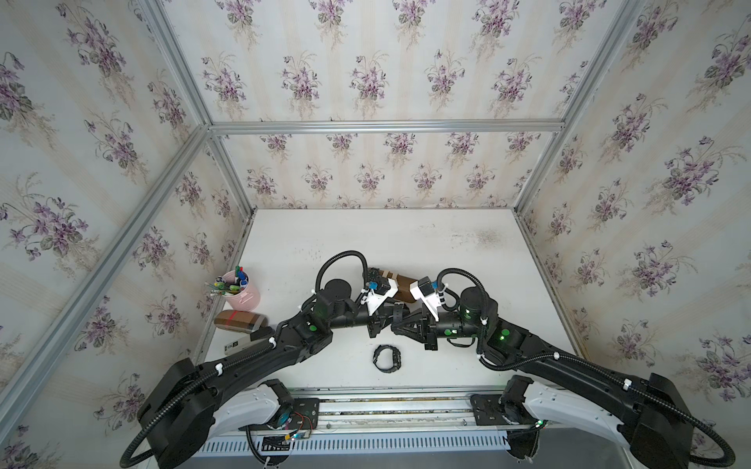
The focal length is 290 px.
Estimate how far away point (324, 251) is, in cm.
108.6
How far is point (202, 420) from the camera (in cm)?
40.2
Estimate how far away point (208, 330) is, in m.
0.938
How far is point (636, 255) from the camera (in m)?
0.742
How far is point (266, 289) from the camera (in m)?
0.979
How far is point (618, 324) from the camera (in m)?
0.777
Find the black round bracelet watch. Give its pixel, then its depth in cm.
(396, 364), 78.3 cm
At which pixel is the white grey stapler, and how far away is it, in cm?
(234, 341), 84.2 cm
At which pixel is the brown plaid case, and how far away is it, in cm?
(238, 321), 86.6 cm
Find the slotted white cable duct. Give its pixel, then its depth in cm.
(205, 443), 44.3 cm
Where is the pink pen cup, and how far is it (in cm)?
(235, 286), 83.9 cm
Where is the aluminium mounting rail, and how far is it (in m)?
(435, 409), 0.754 m
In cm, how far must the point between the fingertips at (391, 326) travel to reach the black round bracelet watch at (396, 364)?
19.1
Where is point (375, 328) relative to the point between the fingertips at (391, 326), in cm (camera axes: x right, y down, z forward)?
-3.6, -0.6, -3.2
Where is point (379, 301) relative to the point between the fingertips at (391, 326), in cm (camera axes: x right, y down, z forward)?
-2.7, -6.5, -3.1
